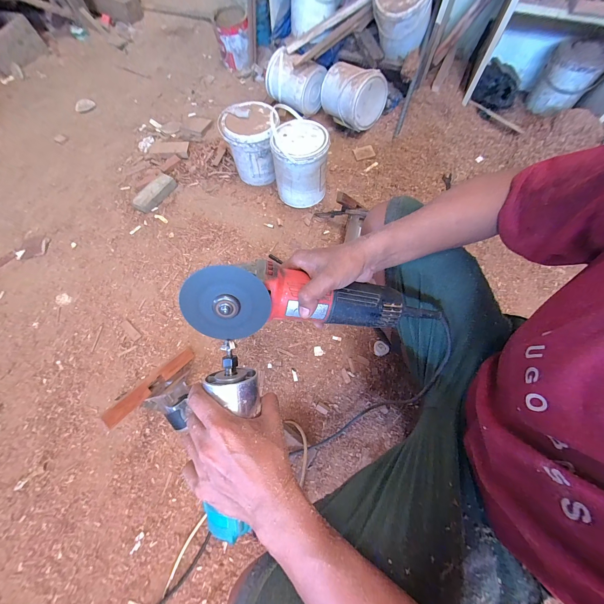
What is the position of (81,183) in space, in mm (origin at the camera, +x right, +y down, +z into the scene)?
(-930, -499, 1103)

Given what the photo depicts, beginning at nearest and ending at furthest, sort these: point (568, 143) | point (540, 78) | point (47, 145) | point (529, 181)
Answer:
point (529, 181) → point (568, 143) → point (540, 78) → point (47, 145)

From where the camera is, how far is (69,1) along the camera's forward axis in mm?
1646

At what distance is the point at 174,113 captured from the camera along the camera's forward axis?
130.0 cm

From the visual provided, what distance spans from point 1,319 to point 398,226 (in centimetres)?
116.2

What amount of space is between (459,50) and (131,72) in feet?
5.93

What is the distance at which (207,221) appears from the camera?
94.9cm

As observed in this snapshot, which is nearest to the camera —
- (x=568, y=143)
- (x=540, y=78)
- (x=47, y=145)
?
(x=568, y=143)

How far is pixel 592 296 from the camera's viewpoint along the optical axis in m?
0.21

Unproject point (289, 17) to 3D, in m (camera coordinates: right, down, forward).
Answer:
(-0.053, -1.254, 1.150)

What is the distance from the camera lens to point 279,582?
251 millimetres

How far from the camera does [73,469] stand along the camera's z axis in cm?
62.1

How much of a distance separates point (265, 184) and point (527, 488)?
3.537ft

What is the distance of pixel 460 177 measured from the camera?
1040 mm

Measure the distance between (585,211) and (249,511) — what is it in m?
0.40

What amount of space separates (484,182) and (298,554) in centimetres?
45.9

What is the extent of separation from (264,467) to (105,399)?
0.66 m

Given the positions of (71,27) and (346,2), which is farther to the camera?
(71,27)

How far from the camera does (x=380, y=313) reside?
0.33 meters

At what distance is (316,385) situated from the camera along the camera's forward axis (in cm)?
68.5

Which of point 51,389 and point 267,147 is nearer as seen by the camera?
point 51,389

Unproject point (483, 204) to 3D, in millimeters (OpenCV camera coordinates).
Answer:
(232, -125, 335)

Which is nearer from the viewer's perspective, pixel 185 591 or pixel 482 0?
pixel 185 591
